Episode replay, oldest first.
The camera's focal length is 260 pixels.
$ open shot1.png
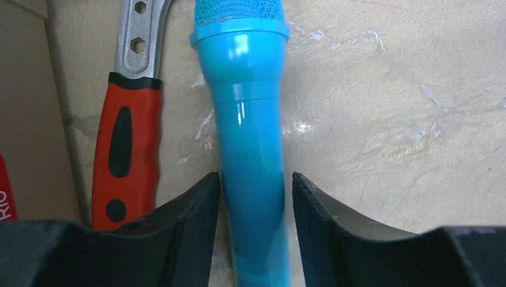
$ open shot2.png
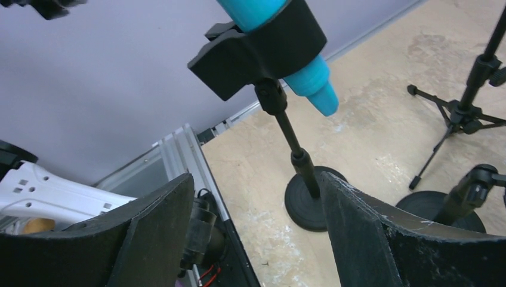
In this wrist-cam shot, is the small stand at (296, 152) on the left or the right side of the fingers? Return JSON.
{"value": "right"}

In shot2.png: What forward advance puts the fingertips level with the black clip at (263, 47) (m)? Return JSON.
{"value_m": 0.075}

